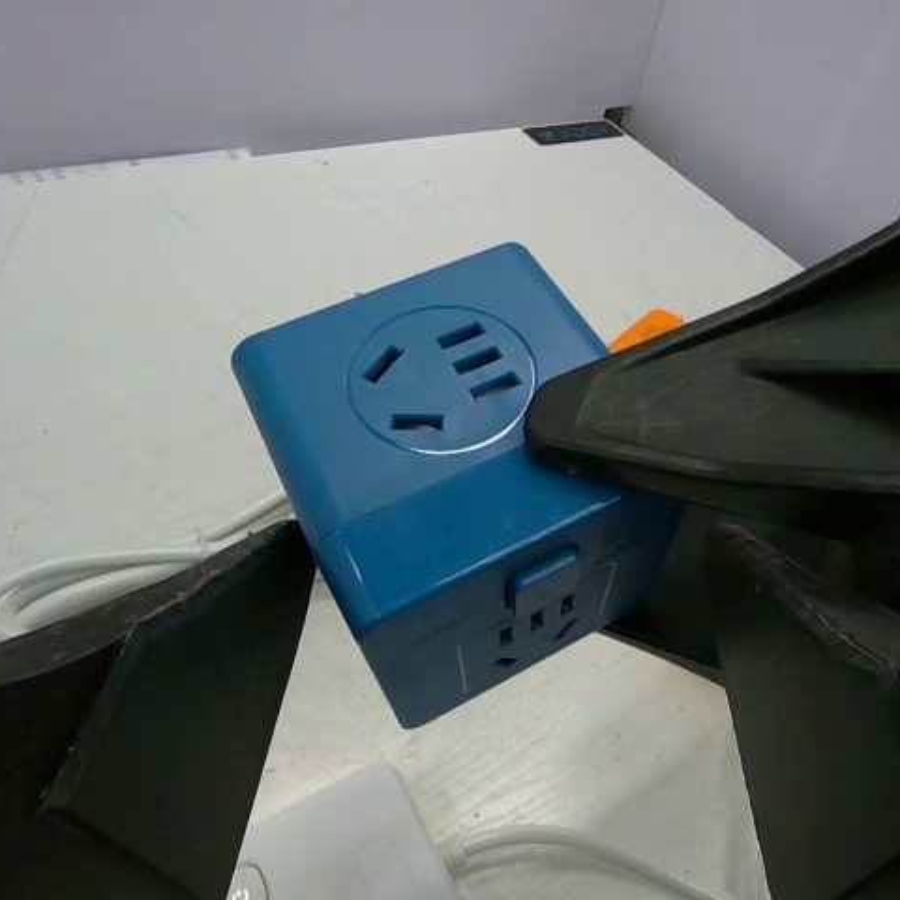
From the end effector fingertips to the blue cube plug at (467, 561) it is 2 in.
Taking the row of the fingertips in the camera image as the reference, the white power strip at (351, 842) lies below it.
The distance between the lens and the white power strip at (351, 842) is 10 in.
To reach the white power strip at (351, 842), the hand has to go left.
